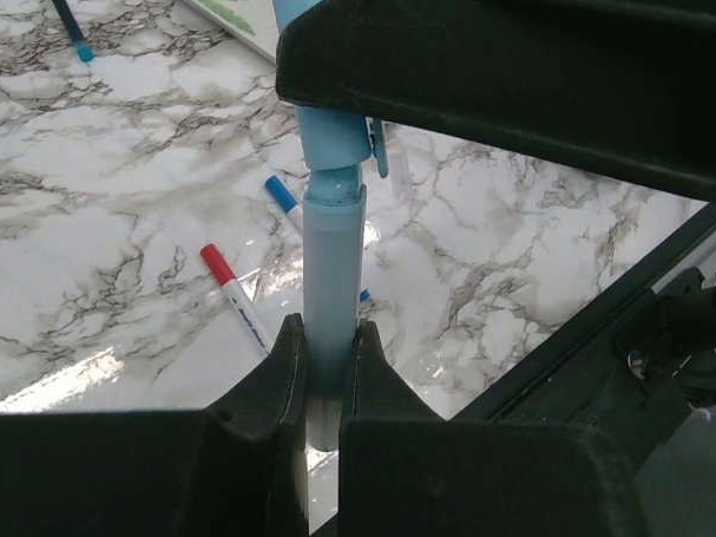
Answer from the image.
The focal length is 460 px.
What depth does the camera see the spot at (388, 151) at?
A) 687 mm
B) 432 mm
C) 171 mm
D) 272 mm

B) 432 mm

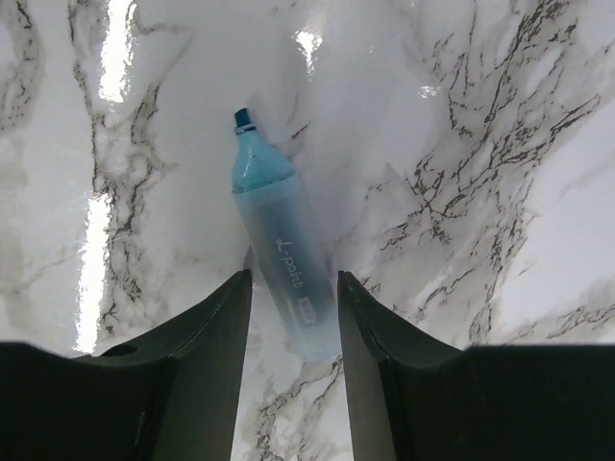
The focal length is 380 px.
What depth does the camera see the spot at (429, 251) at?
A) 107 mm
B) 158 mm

B) 158 mm

